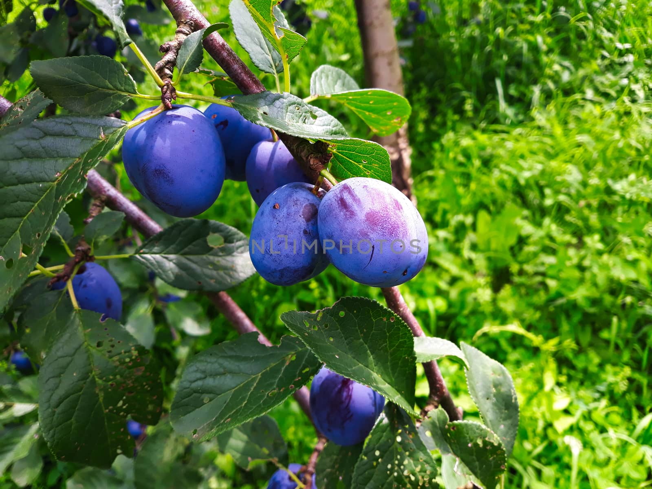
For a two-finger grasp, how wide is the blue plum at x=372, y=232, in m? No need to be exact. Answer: approx. 0.04 m
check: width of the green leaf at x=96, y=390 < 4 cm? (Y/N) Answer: N
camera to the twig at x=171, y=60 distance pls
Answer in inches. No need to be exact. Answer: approx. 9 in
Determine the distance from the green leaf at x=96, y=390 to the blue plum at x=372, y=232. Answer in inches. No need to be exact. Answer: approx. 7 in
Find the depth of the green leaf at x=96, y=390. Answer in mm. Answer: approx. 280 mm
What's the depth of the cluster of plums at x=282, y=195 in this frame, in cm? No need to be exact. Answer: approx. 22 cm
